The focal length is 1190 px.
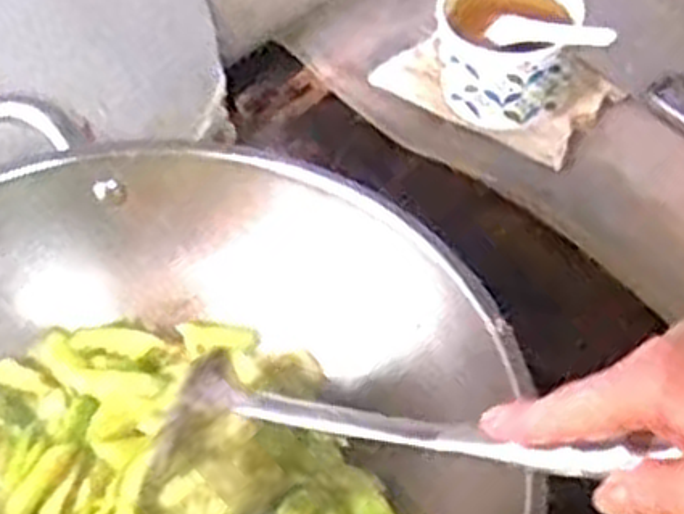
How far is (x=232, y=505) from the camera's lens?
22.87 inches

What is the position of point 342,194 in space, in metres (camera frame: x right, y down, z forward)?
(0.001, -0.030, 0.579)

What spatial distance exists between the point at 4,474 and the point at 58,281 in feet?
0.326

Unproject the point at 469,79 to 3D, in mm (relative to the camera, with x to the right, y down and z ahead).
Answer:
(79, -110, 731)

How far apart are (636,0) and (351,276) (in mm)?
338

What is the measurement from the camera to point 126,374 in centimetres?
61.7

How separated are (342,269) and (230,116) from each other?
0.234 meters

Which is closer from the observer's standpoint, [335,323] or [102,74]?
[335,323]

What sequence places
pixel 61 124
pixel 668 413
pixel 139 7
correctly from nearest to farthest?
1. pixel 668 413
2. pixel 61 124
3. pixel 139 7

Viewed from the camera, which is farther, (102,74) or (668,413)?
(102,74)

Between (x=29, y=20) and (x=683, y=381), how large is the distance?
1.468ft

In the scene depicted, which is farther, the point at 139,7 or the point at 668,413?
the point at 139,7

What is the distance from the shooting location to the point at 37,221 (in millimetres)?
616

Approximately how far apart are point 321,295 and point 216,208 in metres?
0.068

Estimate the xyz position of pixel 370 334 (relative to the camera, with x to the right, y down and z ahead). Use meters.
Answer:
(0.015, 0.038, 0.593)

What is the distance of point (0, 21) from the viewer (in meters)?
0.655

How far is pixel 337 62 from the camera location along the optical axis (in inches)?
31.34

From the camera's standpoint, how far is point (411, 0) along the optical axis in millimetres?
819

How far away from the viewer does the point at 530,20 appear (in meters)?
0.724

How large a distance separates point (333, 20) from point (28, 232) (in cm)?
28.9

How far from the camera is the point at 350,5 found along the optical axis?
2.693 ft

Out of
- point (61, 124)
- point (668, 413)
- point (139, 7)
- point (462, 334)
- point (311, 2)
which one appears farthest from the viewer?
point (311, 2)

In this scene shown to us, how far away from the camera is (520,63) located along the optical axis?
0.707 meters
